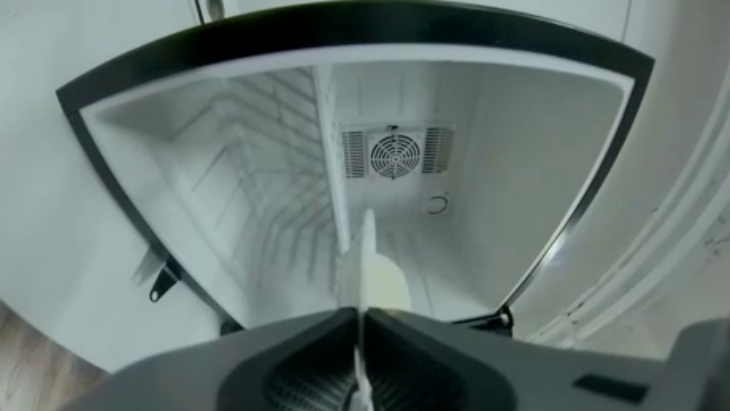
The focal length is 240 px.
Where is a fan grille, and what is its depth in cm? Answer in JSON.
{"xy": [397, 154], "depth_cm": 37.6}
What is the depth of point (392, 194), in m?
0.443
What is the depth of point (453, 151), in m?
0.389
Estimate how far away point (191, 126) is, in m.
0.231
